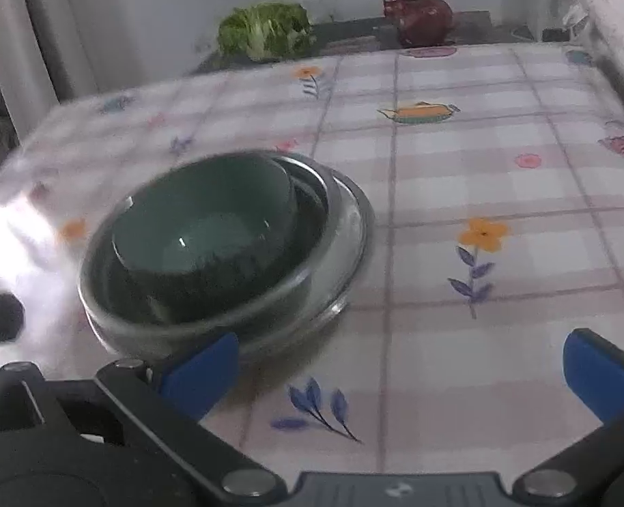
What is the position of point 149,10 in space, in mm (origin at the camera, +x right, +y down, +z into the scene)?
(-686, -945, 1817)

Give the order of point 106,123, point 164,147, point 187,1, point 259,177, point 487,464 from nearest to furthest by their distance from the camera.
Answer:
1. point 487,464
2. point 259,177
3. point 164,147
4. point 106,123
5. point 187,1

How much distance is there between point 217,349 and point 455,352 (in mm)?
177

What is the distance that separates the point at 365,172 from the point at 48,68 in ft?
5.599

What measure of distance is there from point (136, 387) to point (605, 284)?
0.915 ft

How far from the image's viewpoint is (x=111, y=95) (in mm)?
724

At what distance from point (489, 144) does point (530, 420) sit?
26.3cm

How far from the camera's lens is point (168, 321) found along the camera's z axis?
10.78 inches

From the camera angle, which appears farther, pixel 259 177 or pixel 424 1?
pixel 424 1

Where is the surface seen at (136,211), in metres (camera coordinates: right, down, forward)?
(-0.114, -0.025, 0.316)

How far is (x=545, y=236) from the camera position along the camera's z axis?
315 mm

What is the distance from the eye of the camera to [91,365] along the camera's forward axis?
316 millimetres

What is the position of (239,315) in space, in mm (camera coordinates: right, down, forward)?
(-35, 30, 241)

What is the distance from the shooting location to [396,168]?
414 millimetres

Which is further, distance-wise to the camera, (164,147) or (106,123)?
(106,123)

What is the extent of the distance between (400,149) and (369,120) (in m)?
0.070

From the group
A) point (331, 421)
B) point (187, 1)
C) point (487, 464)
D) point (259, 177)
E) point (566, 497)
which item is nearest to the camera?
point (566, 497)

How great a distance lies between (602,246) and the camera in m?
0.295

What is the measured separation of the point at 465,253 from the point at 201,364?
0.242 meters

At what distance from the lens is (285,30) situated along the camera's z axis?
0.784 m

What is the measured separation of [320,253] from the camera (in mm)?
264

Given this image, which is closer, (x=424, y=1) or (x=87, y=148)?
(x=87, y=148)

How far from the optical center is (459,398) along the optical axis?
245 millimetres
